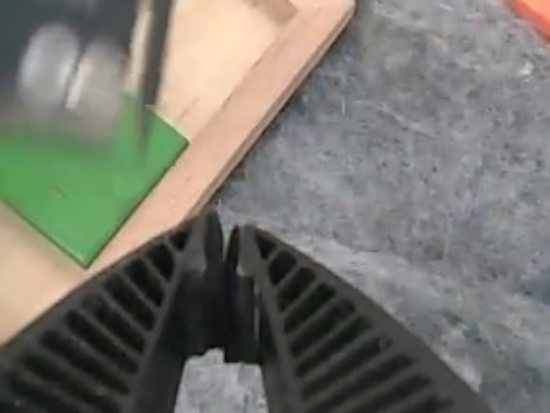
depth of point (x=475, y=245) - 20 cm
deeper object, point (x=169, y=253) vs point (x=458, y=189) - Point (x=458, y=189)
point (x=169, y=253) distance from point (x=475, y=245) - 10 cm
